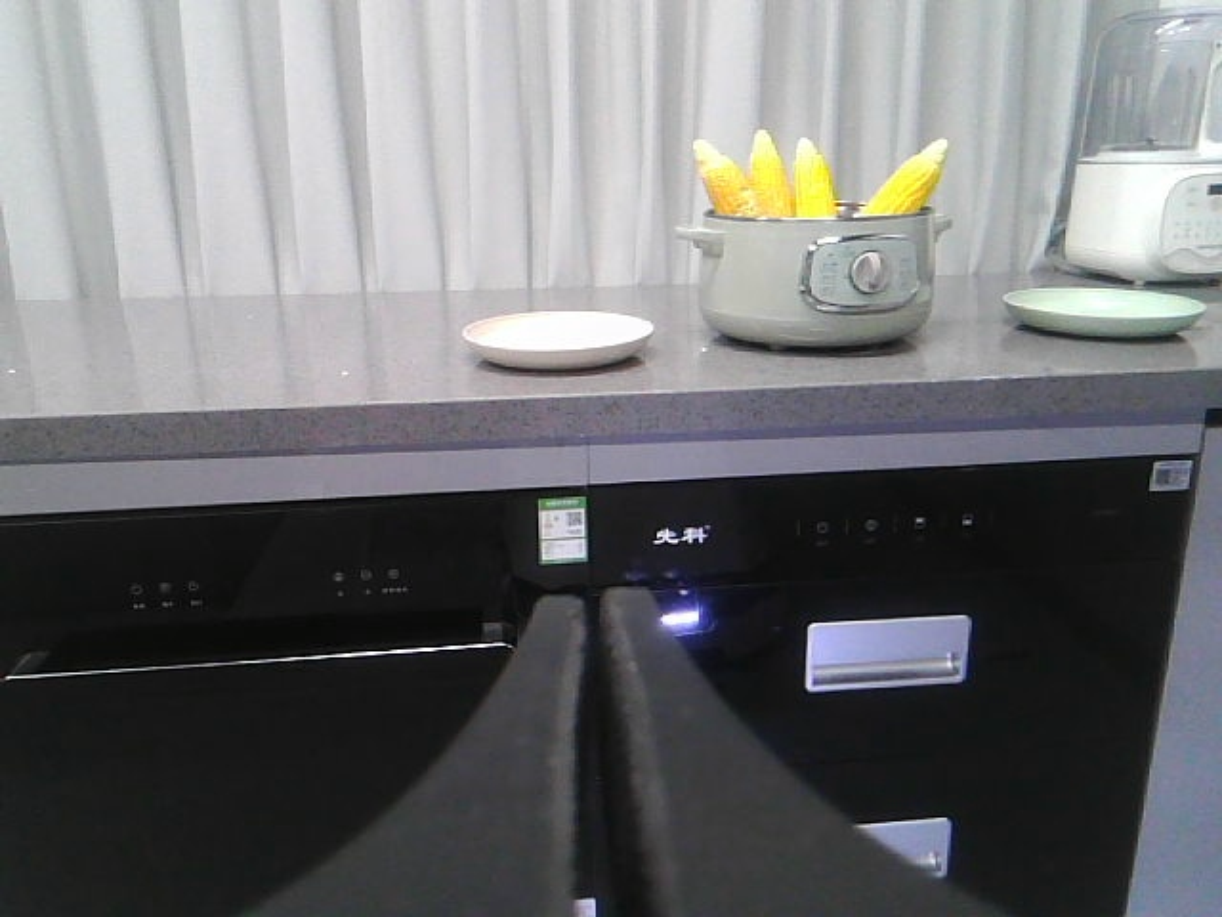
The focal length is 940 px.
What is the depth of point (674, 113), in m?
1.370
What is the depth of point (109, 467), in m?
0.795
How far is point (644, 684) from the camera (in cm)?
9.1
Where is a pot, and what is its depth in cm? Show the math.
Position in the image: (846, 277)
Endpoints: (699, 285), (931, 268)
Size in the image = √((931 - 699)² + (285 - 268)²) = 233 px
Physical size ≈ 22.9 cm
Depth = focal length × physical size / size in the image = 940 × 22.9 / 233 = 92.4 cm
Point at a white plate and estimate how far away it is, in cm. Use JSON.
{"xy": [1062, 316], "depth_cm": 97.7}
